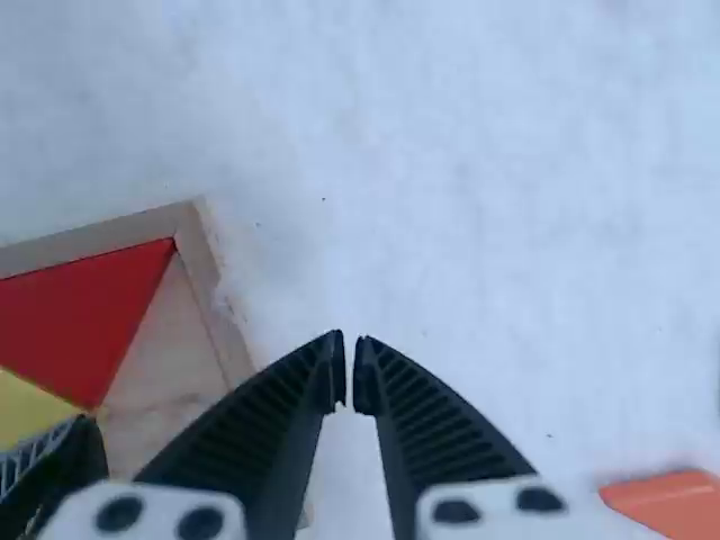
From the lens, the white worktop at (506, 169) is about 14.3 cm away.
Pixel (210, 41) and the white worktop at (506, 169) sit about 8.7 cm from each other.
For pixel (473, 70) versus pixel (581, 516), the deeper object is pixel (473, 70).
